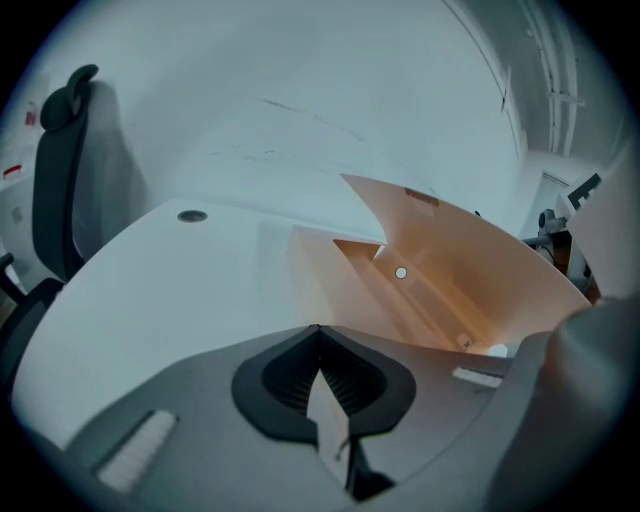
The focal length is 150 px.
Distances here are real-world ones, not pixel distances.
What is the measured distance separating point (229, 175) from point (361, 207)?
455 mm

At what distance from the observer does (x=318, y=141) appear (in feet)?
1.258

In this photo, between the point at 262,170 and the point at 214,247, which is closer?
the point at 214,247

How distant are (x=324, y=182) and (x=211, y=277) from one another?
1.353 ft

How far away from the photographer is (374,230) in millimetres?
628

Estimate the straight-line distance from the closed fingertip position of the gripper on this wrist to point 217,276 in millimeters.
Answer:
181

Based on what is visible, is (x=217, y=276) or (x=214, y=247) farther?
(x=214, y=247)

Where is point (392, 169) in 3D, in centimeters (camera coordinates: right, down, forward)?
(27.3, -31.2, 49.3)

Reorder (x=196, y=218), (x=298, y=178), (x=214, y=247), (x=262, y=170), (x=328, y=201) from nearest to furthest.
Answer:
(x=214, y=247)
(x=196, y=218)
(x=262, y=170)
(x=298, y=178)
(x=328, y=201)

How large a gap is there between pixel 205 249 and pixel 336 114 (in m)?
0.485

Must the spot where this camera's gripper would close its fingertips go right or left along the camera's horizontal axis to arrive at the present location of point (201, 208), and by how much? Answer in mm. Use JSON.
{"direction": "left", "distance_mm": 318}

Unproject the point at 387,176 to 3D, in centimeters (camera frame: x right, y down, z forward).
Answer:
(25.4, -28.5, 50.4)

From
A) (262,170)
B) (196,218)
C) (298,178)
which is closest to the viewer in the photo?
(196,218)

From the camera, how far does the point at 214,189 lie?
0.369 metres

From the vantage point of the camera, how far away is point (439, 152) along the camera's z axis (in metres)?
0.494

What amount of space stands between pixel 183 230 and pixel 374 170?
57.8 centimetres

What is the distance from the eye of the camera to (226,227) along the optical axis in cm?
30.6

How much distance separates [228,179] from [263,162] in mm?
112

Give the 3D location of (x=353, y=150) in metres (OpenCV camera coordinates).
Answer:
(0.108, -0.326, 0.423)

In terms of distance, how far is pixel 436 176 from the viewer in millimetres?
560

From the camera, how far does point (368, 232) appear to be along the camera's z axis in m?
0.624

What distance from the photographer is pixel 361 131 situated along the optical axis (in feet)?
1.291

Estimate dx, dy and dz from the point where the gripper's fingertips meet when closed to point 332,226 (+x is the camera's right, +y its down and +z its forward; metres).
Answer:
(0.040, -0.151, 0.449)

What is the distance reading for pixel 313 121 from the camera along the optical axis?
348mm

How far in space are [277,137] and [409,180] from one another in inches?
20.61
